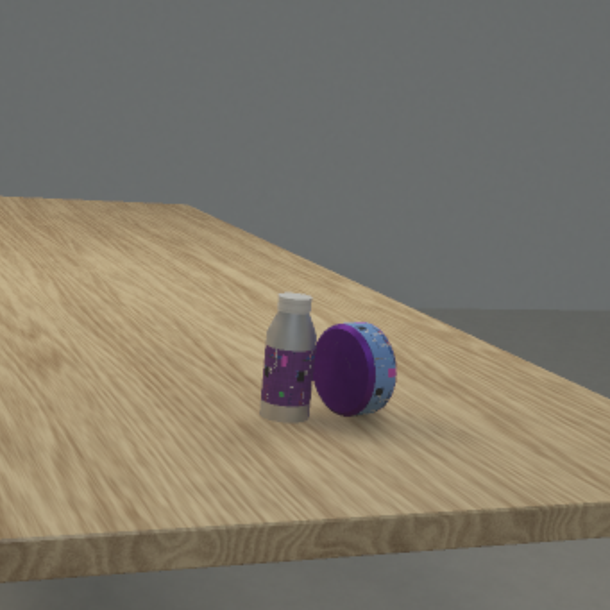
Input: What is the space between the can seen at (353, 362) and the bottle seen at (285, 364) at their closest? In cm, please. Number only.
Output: 2.3
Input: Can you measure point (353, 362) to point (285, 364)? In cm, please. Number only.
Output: 6.6
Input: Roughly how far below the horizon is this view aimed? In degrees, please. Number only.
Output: 11
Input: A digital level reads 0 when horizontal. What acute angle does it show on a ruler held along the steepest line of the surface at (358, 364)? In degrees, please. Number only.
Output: 89
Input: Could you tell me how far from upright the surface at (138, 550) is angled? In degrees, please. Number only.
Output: 0
